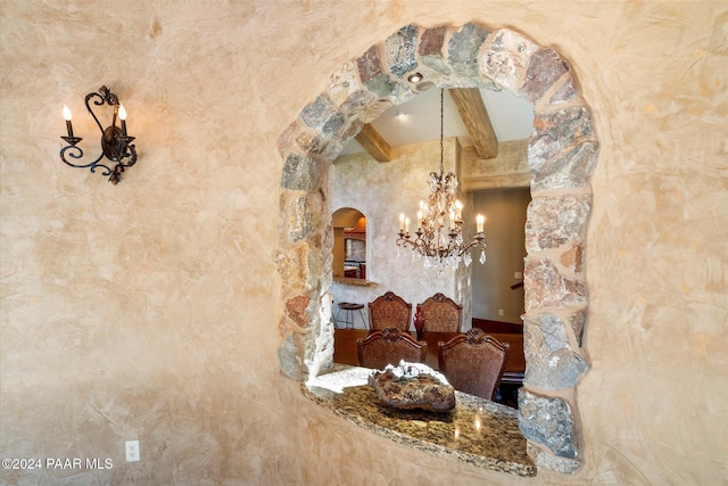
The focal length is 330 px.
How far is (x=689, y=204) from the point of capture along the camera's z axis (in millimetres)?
861

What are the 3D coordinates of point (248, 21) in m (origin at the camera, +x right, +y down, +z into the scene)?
(-0.56, -1.08, 1.62)

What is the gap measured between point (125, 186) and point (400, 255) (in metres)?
3.56

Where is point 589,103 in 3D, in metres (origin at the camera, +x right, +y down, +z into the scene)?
(0.66, -0.41, 0.98)

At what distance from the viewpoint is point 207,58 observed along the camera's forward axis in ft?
5.50

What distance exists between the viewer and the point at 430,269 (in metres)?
4.57

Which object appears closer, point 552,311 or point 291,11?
point 552,311

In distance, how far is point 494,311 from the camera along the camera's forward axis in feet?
21.2

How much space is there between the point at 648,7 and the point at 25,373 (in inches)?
113

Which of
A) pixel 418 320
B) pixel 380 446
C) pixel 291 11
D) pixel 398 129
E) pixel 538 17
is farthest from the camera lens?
pixel 398 129

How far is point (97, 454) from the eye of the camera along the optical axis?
1.71 meters

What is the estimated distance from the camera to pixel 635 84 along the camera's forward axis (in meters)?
0.93

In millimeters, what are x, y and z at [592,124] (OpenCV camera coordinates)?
(665, -345, 972)

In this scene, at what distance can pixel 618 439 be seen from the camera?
0.95 metres

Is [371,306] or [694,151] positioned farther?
[371,306]

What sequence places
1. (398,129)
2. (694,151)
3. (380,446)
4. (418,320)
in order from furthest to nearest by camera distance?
(398,129) → (418,320) → (380,446) → (694,151)

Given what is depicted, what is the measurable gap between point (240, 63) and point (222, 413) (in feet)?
5.72

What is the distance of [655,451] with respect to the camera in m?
0.90

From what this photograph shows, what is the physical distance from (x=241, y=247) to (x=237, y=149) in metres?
0.49

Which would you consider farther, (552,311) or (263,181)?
(263,181)

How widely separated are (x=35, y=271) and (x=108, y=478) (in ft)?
3.67

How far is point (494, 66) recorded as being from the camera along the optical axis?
1.12m

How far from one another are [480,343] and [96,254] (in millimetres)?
2139
